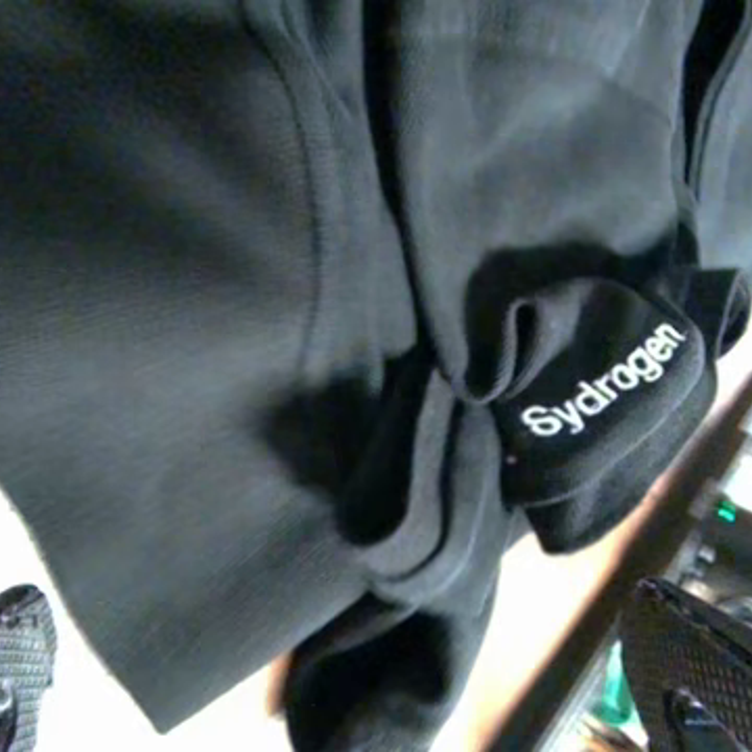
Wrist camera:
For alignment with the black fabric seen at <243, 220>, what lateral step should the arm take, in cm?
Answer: 1.6 cm to the left
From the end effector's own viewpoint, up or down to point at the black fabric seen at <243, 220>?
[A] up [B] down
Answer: A
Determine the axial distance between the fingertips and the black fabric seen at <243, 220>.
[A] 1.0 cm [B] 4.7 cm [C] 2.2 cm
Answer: B
